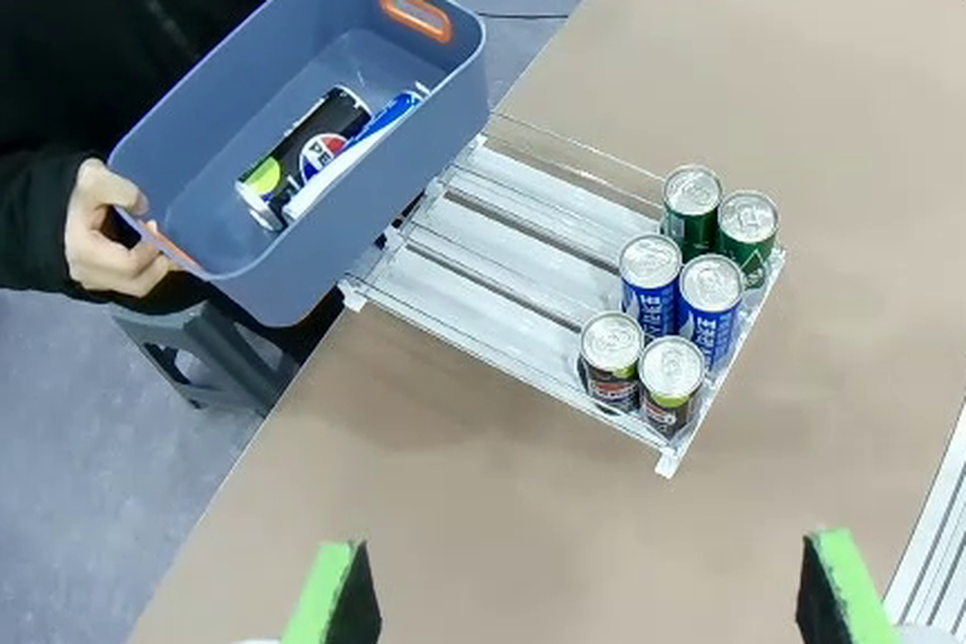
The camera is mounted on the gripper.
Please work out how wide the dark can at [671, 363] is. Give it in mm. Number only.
45
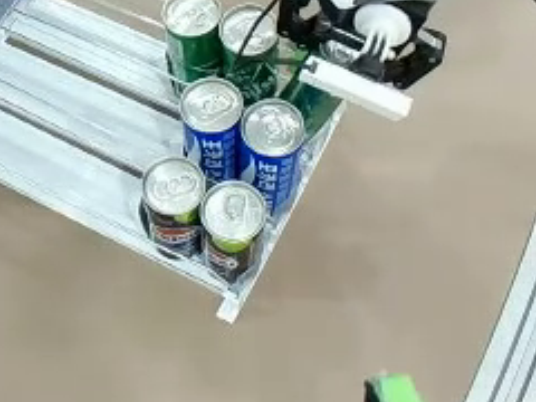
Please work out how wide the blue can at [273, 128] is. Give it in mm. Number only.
47
